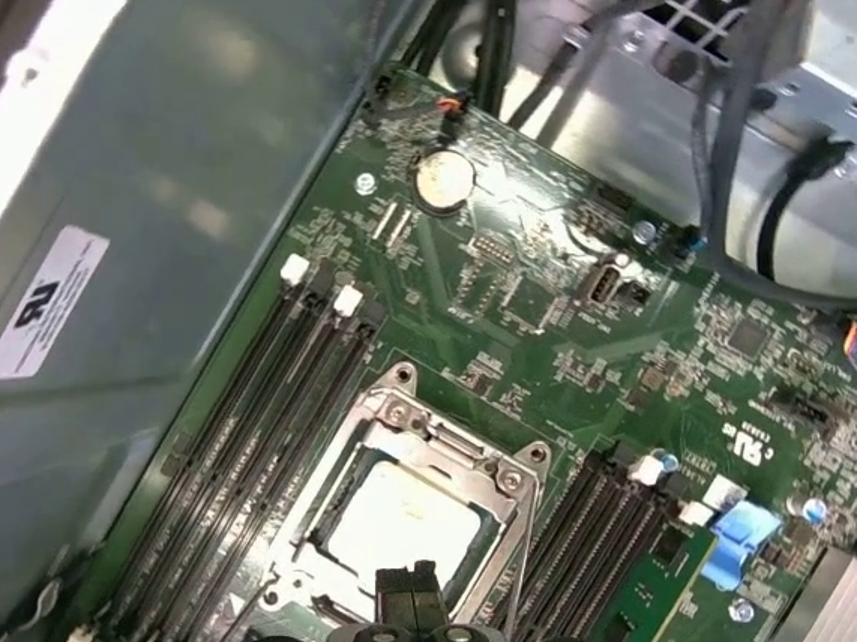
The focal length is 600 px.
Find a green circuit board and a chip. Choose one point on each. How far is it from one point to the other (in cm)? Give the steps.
Green circuit board: at (671, 368), depth ≈ 21.1 cm
Chip: at (748, 338), depth ≈ 21.2 cm
Difference across the image ≈ 3.0 cm
Depth difference = 21.2 − 21.1 = 0.1 cm
Distance = √(difference across the image² + depth difference²) = √(3.0² + 0.1²) = 3.0 cm
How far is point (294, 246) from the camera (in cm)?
21.4
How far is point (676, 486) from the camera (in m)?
0.194
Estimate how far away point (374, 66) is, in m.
0.204
